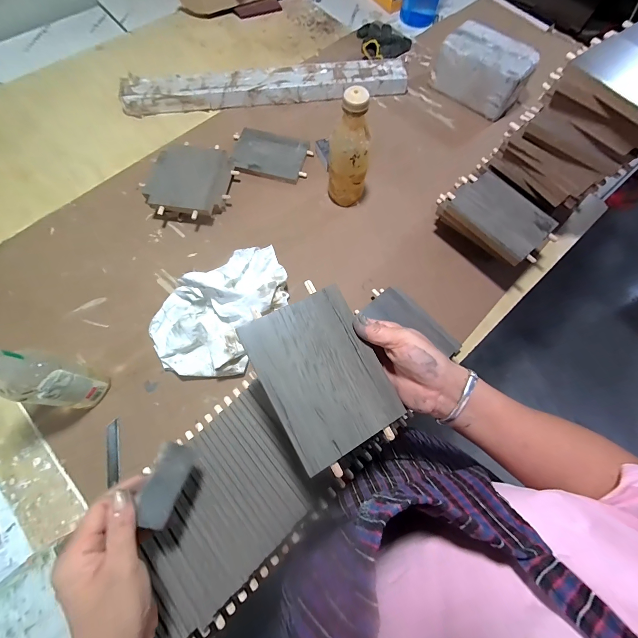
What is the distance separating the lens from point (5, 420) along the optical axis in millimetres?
480

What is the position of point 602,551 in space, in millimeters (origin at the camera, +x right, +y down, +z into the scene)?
(171, 140, 183)

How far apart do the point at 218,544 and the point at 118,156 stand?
30.56 inches

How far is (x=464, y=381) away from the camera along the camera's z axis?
29.2 centimetres

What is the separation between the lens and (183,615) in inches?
12.06

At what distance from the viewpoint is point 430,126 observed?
0.744 m

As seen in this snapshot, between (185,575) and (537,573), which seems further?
(185,575)

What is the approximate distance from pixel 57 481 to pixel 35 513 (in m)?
0.044

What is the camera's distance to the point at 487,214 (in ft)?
1.734

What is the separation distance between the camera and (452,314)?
576 millimetres

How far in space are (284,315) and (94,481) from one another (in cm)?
41.3

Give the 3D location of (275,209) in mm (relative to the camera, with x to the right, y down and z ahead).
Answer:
(-91, -229, 635)

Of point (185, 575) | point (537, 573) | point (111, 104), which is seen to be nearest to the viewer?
point (537, 573)

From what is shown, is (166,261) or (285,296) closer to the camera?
(285,296)

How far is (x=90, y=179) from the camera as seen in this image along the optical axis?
657 mm

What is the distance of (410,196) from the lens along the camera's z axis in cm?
63.0

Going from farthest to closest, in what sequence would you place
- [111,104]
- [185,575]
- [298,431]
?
1. [111,104]
2. [185,575]
3. [298,431]

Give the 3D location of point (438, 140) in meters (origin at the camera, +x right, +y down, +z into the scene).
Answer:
(0.282, -0.422, 0.719)

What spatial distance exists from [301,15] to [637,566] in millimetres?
1267

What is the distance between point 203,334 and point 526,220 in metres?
0.582

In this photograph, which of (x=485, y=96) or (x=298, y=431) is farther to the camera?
(x=485, y=96)

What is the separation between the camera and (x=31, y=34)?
33.16 inches

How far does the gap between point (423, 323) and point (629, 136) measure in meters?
0.389
